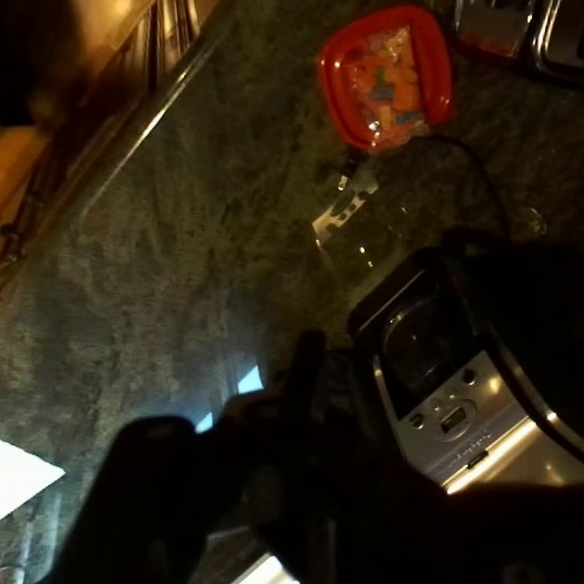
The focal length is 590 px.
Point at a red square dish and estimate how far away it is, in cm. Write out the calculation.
Position in the image: (333, 90)
Edges: (325, 103), (448, 53)
Apparent size = √((448 - 325)² + (103 - 53)²) = 133 px
Actual size ≈ 16.2 cm
Depth = focal length × actual size / apparent size = 590 × 16.2 / 133 = 71.9 cm
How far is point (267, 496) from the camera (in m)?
0.117
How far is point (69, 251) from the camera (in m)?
0.764
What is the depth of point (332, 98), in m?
0.729
